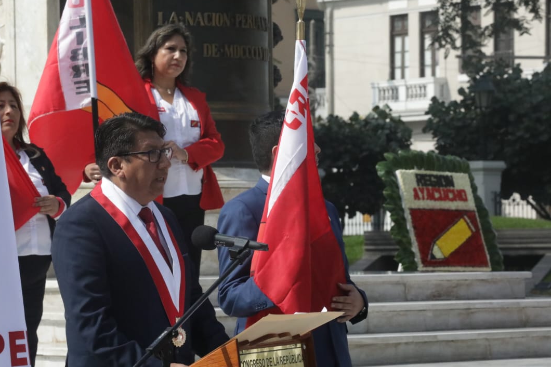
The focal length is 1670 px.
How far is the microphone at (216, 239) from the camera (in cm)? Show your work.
Edges: (193, 243), (266, 244)
Real span across the line of sight ≈ 23.8 cm
Apparent span = sqrt((266 - 193)^2 + (244 - 243)^2) = 73 px
Depth = focal length * real span / apparent span = 1670 * 23.8 / 73 = 544.5 cm
